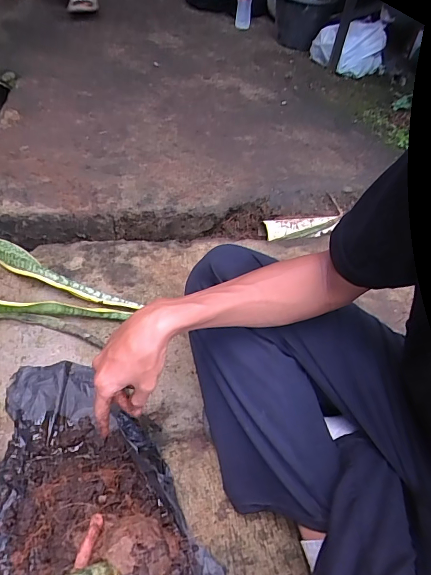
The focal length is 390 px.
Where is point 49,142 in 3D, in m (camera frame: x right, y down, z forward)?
(-0.478, -0.418, 1.121)

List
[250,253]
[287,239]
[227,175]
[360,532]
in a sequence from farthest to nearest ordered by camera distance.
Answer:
1. [227,175]
2. [287,239]
3. [250,253]
4. [360,532]

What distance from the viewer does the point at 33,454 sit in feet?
1.879

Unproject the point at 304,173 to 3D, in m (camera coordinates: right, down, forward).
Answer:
(0.258, -0.329, 1.124)

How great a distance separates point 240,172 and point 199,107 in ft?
1.189

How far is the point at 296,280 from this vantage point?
1.504 feet

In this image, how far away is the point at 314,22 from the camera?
5.113 ft

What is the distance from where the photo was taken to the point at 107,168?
1.076 meters

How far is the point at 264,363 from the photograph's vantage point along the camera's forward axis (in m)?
0.497

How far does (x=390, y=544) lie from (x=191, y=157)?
0.998m

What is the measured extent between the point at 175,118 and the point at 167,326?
1.023 m

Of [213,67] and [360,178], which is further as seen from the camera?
[213,67]

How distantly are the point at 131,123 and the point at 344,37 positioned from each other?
34.62 inches

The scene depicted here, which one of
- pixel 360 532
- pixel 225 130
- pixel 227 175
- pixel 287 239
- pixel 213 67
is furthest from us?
pixel 213 67

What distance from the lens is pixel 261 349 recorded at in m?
0.498

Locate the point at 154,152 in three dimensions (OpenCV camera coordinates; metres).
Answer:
(-0.176, -0.392, 1.128)

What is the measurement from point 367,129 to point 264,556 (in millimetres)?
1254

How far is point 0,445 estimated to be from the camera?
58.4cm

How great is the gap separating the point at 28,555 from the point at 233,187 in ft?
2.894

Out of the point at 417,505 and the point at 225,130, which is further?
the point at 225,130

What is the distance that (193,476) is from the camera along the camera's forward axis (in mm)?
577

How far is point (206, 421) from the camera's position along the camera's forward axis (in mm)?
567

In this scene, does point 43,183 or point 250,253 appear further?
point 43,183
